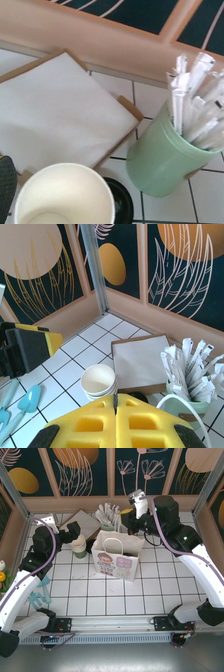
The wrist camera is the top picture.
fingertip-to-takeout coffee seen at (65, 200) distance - 253 mm.
